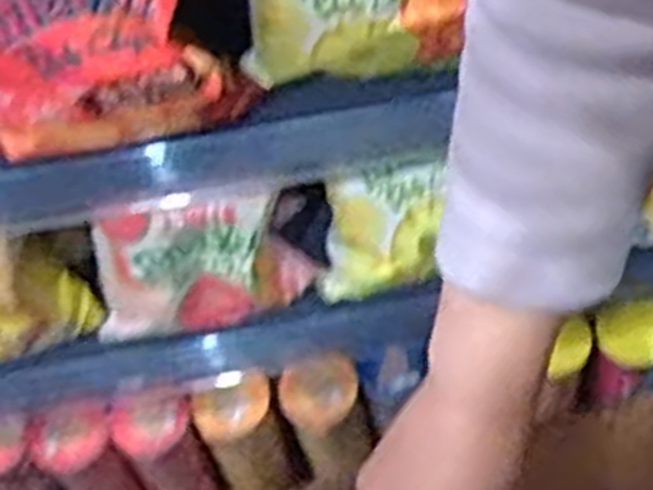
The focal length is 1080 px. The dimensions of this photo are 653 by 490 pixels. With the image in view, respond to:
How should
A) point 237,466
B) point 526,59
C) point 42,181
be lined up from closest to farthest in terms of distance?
point 526,59 → point 42,181 → point 237,466

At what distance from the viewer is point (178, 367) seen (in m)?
0.918

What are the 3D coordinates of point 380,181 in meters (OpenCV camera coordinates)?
(0.041, -0.048, 0.808)

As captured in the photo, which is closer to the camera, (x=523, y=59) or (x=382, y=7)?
(x=523, y=59)

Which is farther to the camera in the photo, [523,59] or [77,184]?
[77,184]

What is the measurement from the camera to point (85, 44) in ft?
1.940

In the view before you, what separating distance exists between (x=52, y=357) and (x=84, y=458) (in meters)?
0.125

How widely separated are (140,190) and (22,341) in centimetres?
21.1

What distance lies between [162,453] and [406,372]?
0.757 feet

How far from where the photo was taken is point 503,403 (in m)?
0.470

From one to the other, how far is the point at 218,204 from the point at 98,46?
0.181 metres

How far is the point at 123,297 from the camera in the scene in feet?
2.725

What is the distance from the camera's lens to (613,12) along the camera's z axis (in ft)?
1.251

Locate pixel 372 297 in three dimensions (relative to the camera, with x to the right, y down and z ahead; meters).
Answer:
(0.038, 0.043, 0.892)

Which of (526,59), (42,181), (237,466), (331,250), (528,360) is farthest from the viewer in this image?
(237,466)

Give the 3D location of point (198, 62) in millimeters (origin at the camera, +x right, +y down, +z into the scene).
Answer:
(-73, -104, 616)

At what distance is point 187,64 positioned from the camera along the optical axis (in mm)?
608

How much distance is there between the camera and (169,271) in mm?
800

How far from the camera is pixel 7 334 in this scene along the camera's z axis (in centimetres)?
85.0

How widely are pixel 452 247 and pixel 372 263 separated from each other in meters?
0.374

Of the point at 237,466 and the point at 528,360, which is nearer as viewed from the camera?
the point at 528,360

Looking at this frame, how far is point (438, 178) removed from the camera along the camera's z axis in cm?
81.4

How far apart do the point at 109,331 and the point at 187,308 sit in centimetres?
7.3
